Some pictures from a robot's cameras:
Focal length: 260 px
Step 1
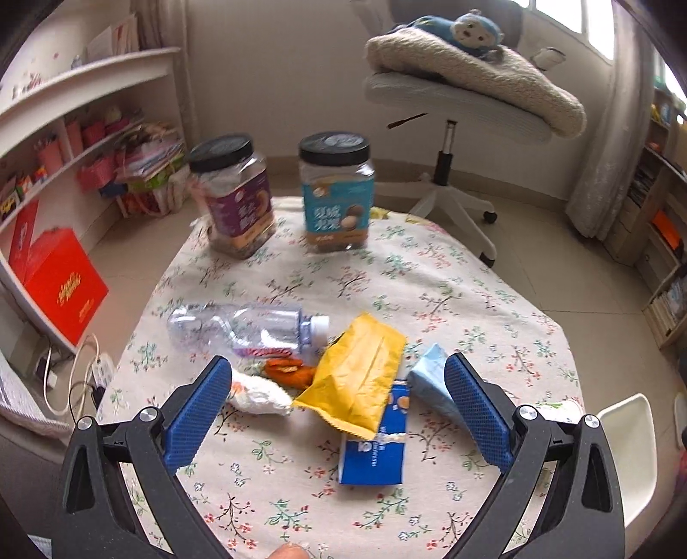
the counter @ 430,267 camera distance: 37 centimetres.
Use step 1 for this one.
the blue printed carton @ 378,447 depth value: 19 centimetres.
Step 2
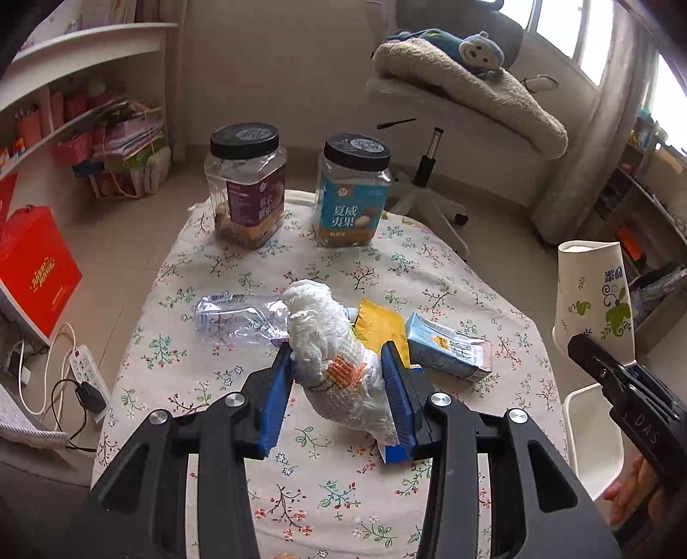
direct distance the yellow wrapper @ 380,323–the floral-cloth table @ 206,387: 20 centimetres.
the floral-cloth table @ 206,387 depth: 24 centimetres.
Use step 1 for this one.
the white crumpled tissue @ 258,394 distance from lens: 22 centimetres.
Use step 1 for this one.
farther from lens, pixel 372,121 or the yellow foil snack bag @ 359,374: Pixel 372,121.
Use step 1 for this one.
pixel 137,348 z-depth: 26 centimetres.
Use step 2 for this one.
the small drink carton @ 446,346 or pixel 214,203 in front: The small drink carton @ 446,346.
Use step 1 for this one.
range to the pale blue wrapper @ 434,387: 22 centimetres.
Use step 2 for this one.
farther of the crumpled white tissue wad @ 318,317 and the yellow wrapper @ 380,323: The yellow wrapper.
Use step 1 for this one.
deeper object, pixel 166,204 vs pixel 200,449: Pixel 166,204.
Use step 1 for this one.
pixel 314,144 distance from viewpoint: 30 centimetres.
